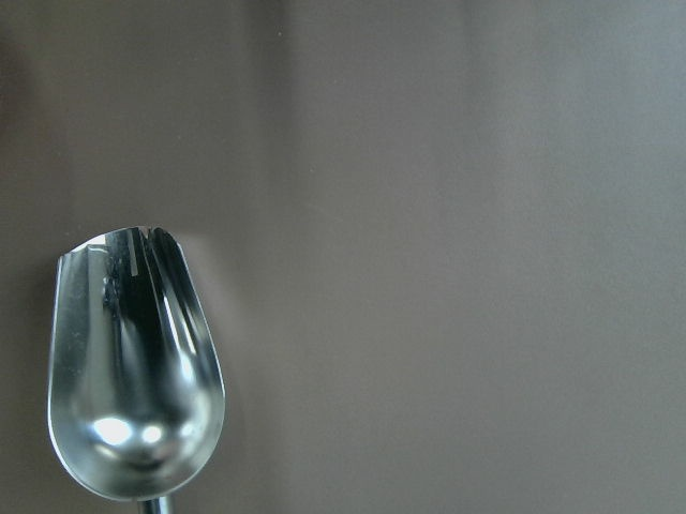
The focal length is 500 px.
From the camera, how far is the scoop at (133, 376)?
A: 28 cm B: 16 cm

A

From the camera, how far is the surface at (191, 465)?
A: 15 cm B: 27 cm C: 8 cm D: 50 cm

B

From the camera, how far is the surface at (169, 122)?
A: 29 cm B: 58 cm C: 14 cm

A

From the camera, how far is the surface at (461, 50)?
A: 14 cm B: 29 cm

B

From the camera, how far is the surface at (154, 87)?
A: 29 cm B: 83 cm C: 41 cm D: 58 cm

A

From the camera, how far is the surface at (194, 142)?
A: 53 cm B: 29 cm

B

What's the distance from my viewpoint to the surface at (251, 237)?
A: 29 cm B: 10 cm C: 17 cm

A

